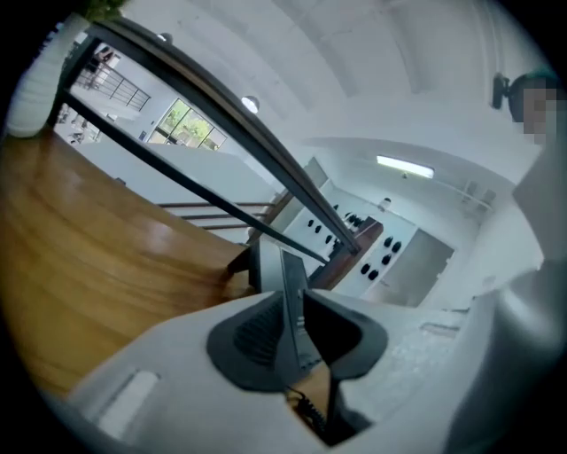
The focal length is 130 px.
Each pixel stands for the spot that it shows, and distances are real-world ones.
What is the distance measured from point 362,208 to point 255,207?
2.899 m

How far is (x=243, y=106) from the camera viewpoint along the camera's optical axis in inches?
10.15

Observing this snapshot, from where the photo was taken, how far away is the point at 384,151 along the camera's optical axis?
57.15 inches

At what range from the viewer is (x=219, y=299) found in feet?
0.560

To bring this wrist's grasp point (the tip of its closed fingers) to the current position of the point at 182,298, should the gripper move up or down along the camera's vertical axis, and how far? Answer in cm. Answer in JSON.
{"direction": "down", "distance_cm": 3.6}

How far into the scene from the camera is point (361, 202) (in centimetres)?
354.7

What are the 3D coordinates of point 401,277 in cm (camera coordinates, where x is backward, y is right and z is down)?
(-228.5, 237.2, 107.6)

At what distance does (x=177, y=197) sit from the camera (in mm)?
1411

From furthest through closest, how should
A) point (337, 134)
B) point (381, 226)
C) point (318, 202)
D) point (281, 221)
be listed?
point (281, 221) > point (337, 134) > point (381, 226) > point (318, 202)

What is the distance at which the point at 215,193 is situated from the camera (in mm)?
346

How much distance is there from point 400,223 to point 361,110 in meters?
2.588

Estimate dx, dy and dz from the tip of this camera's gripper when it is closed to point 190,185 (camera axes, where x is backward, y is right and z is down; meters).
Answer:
(-0.190, -0.275, -0.163)

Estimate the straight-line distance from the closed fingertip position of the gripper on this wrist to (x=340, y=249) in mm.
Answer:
875

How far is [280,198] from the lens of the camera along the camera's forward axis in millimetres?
2201

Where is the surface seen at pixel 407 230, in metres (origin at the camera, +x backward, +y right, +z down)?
(-2.547, 2.707, 0.076)

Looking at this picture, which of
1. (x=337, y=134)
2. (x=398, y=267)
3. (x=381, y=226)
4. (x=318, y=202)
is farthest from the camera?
(x=398, y=267)

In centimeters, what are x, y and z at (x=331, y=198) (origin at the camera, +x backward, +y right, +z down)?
(-420.6, 133.7, -93.4)

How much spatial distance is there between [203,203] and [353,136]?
2.357 m

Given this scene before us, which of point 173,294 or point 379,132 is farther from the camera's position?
point 379,132

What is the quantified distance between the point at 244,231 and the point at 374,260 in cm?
286.4

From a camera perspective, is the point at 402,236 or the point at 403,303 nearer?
the point at 403,303

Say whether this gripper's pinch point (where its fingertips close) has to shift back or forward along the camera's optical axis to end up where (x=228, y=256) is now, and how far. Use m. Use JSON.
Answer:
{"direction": "forward", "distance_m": 0.163}

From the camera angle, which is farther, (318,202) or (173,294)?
(318,202)

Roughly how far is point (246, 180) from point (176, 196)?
1.002m

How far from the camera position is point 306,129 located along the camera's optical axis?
275.1 centimetres

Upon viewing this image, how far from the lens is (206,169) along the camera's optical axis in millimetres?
1566

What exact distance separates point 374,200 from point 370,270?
182.5 centimetres
